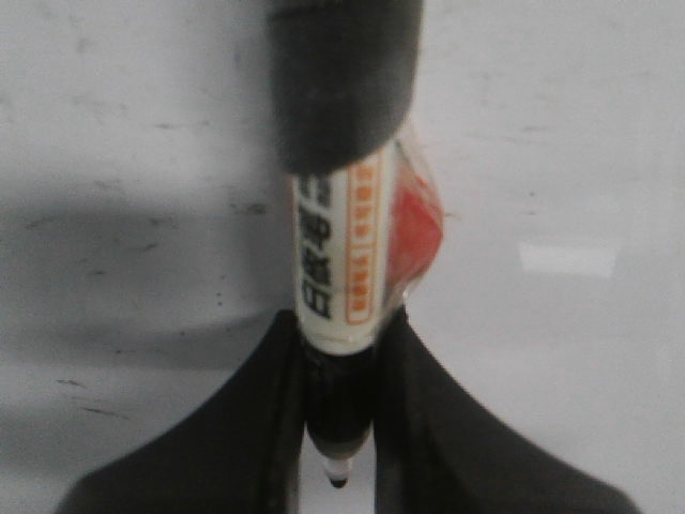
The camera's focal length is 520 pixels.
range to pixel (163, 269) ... 12 cm.
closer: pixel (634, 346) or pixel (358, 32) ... Pixel (358, 32).
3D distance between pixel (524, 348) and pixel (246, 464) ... 9 cm.
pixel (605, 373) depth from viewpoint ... 13 cm.
